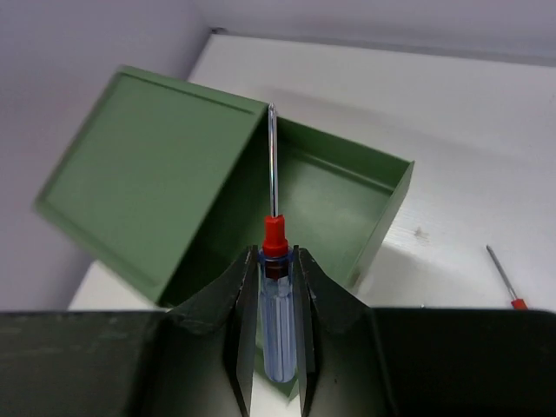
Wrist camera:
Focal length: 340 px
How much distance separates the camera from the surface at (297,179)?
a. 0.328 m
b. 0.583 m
a
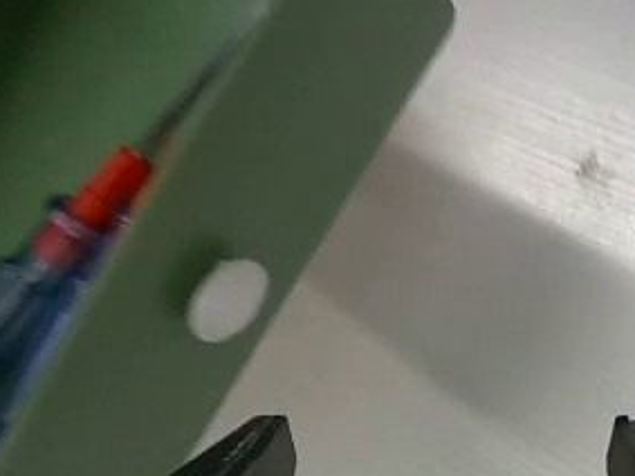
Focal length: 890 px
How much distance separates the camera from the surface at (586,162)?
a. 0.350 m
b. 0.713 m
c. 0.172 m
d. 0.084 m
a
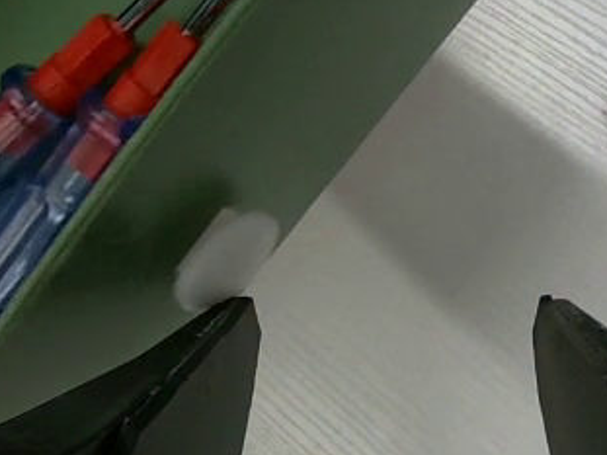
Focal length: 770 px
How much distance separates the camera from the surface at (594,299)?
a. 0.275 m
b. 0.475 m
a
